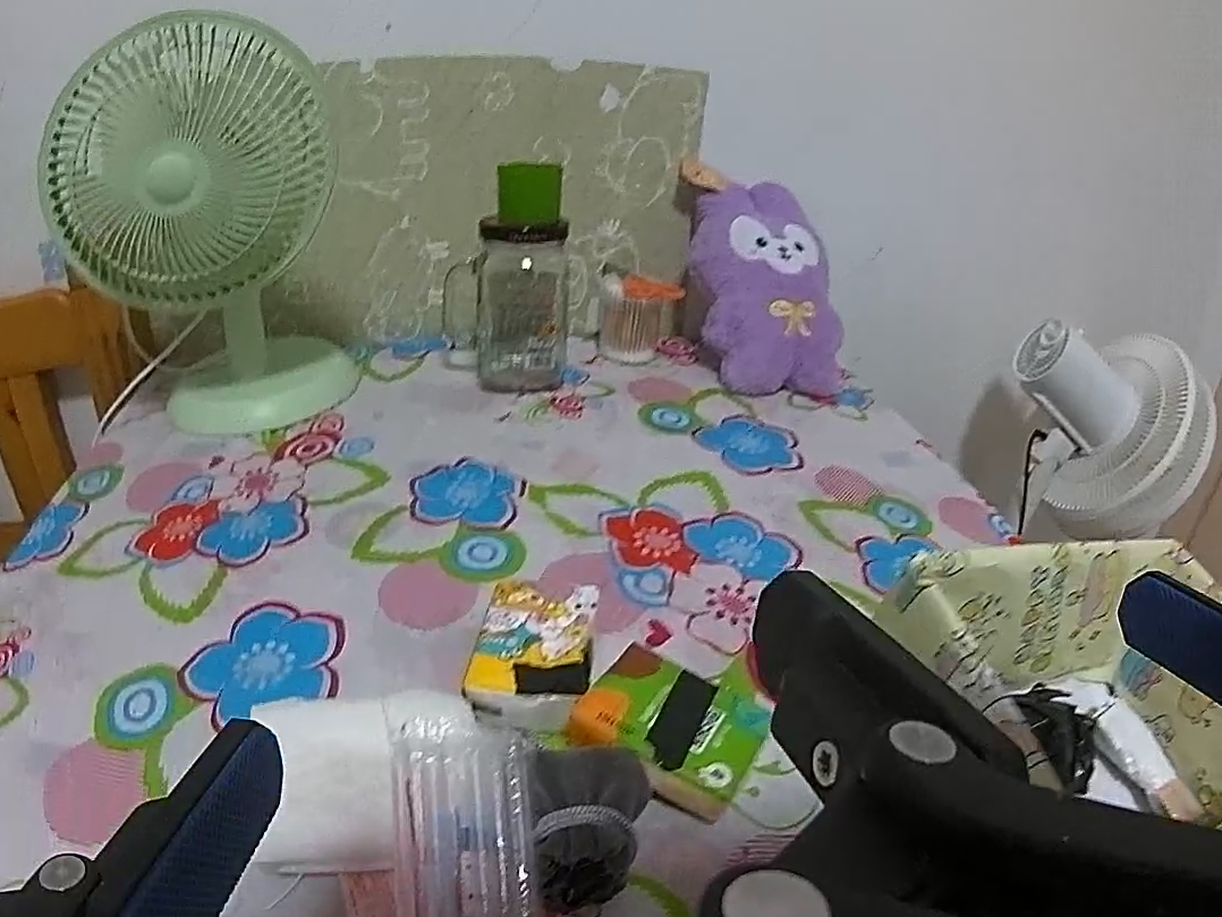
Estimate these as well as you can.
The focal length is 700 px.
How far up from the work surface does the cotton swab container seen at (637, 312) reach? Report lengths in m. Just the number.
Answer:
0.079
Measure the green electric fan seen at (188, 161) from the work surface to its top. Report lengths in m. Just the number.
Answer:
0.302
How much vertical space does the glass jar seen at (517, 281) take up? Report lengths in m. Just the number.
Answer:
0.129
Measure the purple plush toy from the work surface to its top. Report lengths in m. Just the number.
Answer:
0.153
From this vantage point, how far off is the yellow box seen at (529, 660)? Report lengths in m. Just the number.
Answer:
0.296
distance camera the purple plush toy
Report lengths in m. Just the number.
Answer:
0.569
